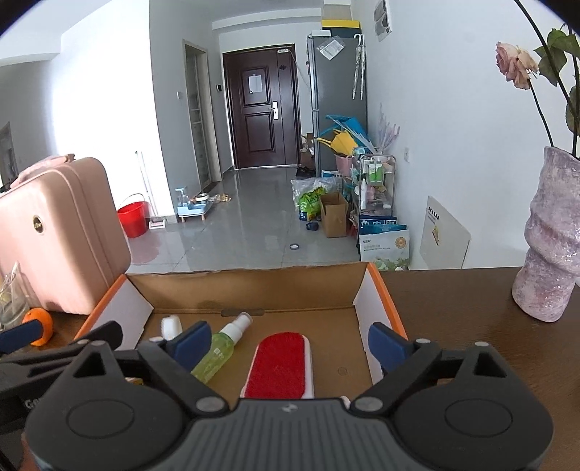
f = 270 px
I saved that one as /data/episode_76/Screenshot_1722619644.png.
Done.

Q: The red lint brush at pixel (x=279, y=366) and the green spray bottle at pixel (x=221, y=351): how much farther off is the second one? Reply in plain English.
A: The green spray bottle at pixel (x=221, y=351) is farther from the camera than the red lint brush at pixel (x=279, y=366) by 47 mm.
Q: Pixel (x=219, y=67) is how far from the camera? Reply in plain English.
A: Pixel (x=219, y=67) is at a depth of 3376 mm.
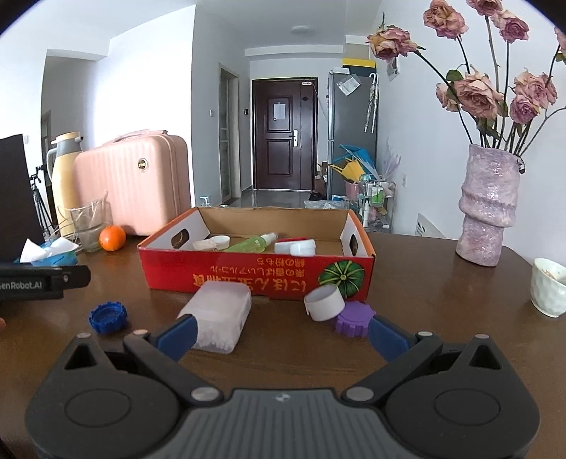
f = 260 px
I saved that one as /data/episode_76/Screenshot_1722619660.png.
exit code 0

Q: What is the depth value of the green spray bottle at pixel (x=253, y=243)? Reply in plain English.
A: The camera depth at the green spray bottle at pixel (x=253, y=243) is 463 mm.
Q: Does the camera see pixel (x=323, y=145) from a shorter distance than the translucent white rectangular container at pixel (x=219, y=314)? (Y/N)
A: N
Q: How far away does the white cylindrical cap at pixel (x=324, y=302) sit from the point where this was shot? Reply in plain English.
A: The camera sees the white cylindrical cap at pixel (x=324, y=302) at a depth of 291 mm.
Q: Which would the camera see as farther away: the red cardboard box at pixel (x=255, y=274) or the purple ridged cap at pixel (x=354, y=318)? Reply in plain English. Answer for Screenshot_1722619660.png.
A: Of the pair the red cardboard box at pixel (x=255, y=274) and the purple ridged cap at pixel (x=354, y=318), the one farther out is the red cardboard box.
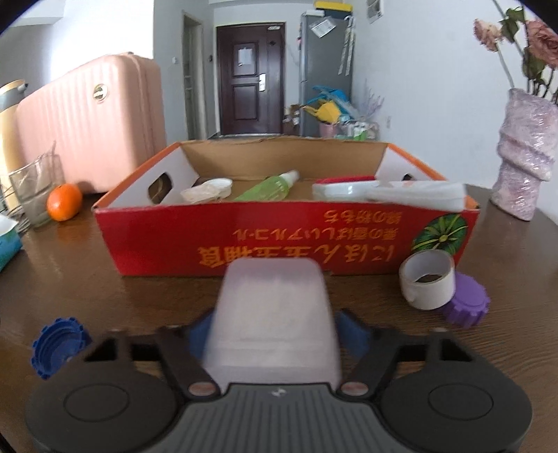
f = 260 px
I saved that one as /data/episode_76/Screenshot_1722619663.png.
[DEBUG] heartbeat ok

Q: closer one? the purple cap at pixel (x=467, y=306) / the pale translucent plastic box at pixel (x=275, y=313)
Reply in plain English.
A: Looking at the purple cap at pixel (x=467, y=306) and the pale translucent plastic box at pixel (x=275, y=313), the camera sits closer to the pale translucent plastic box.
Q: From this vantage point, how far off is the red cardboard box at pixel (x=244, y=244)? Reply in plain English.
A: The distance from the camera to the red cardboard box at pixel (x=244, y=244) comes out to 188 mm.
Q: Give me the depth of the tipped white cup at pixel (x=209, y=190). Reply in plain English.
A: Along the camera's viewing axis, the tipped white cup at pixel (x=209, y=190) is 279 mm out.
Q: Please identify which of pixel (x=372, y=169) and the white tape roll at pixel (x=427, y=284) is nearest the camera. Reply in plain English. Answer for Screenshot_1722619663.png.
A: In the depth comparison of pixel (x=372, y=169) and the white tape roll at pixel (x=427, y=284), the closer one is the white tape roll at pixel (x=427, y=284).
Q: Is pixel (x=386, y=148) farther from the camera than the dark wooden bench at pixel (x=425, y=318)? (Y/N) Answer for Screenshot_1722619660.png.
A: Y
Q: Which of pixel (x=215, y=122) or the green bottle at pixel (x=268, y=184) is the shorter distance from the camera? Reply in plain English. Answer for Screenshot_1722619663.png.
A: Between pixel (x=215, y=122) and the green bottle at pixel (x=268, y=184), the one more in the foreground is the green bottle at pixel (x=268, y=184).
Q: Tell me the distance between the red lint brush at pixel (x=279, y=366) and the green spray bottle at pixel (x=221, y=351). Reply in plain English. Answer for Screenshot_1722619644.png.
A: Measured point to point, the red lint brush at pixel (x=279, y=366) and the green spray bottle at pixel (x=221, y=351) are 78 mm apart.
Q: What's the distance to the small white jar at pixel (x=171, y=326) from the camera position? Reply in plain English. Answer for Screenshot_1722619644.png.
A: The small white jar at pixel (x=171, y=326) sits 310 mm from the camera.
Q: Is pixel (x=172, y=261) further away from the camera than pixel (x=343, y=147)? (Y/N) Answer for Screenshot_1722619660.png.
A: N
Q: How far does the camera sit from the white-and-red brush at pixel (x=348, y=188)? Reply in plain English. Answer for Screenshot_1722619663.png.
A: The camera sees the white-and-red brush at pixel (x=348, y=188) at a depth of 212 mm.
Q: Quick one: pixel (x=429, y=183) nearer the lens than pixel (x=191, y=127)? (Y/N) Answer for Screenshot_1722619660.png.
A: Y
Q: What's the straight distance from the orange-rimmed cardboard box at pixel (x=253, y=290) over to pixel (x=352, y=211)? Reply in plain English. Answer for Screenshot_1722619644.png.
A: The distance from the orange-rimmed cardboard box at pixel (x=253, y=290) to pixel (x=352, y=211) is 1811 mm.
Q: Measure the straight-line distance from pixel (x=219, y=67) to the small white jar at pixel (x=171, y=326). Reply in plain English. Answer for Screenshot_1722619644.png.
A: The Euclidean distance from pixel (x=219, y=67) to the small white jar at pixel (x=171, y=326) measures 4522 mm.
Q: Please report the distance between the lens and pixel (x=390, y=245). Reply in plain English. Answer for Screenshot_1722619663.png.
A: From the lens, pixel (x=390, y=245) is about 193 mm away.
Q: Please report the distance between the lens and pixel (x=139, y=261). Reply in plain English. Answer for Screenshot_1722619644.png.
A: Pixel (x=139, y=261) lies at roughly 2103 mm from the camera.
